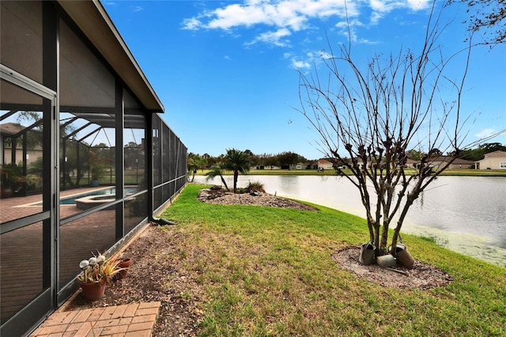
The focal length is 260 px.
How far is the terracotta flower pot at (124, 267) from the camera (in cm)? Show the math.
Edge pixels: (127, 257), (118, 280)
Physical size: about 29.2 cm
Apparent size = sqrt((127 - 118)^2 + (280 - 257)^2) = 25 px
Depth = focal length * physical size / apparent size = 260 * 29.2 / 25 = 303.7 cm
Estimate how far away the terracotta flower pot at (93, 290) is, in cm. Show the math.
Edge pixels: (80, 286), (106, 286)
Physical size: about 25.4 cm
Apparent size = 106 - 80 = 26 px
Depth = focal length * physical size / apparent size = 260 * 25.4 / 26 = 254.0 cm
